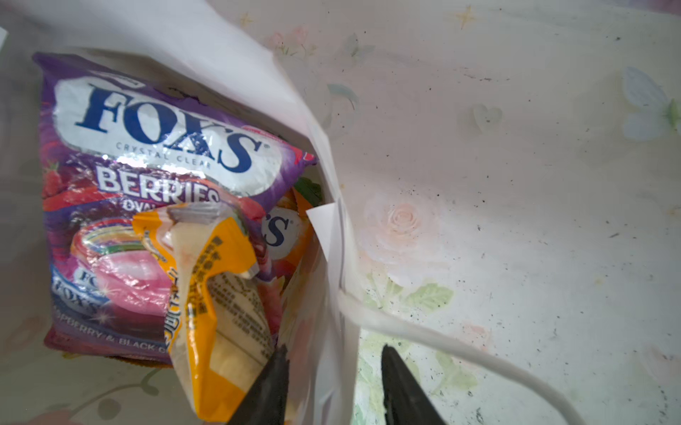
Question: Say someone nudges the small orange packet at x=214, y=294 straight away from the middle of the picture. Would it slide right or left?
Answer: left

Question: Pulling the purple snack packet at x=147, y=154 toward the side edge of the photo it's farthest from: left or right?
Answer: right

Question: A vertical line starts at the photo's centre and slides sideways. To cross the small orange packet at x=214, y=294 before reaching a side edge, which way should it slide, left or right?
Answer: left

